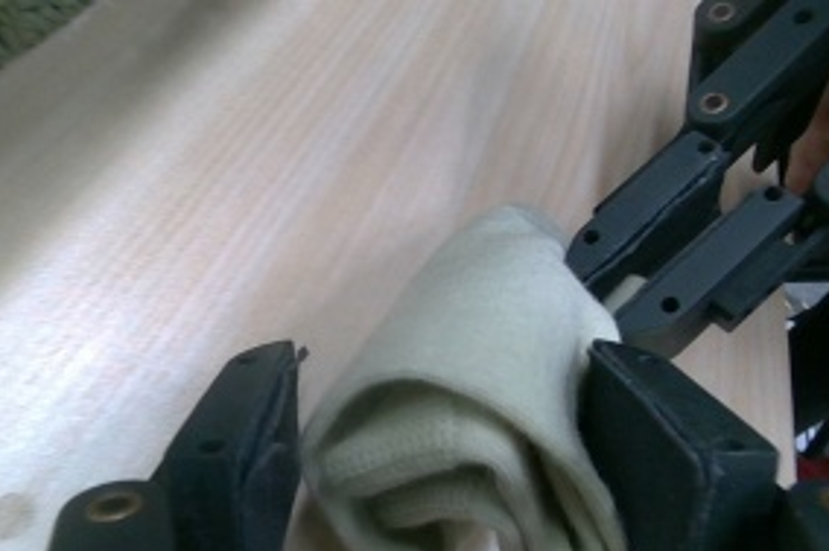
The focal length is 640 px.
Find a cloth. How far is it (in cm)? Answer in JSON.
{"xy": [439, 444], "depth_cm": 7.7}
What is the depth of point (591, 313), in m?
0.097
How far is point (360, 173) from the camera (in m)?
0.146
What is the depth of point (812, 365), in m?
0.382
